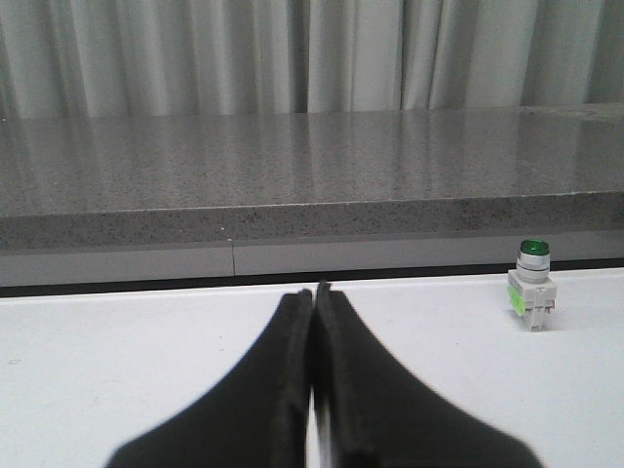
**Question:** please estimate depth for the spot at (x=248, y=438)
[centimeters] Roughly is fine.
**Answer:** approx. 6 cm

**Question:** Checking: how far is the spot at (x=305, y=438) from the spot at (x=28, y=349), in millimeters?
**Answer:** approx. 446 mm

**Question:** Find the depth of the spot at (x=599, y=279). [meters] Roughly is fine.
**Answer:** approx. 0.54 m

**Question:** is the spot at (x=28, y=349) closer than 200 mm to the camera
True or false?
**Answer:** false

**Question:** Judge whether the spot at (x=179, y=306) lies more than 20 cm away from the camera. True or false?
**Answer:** true

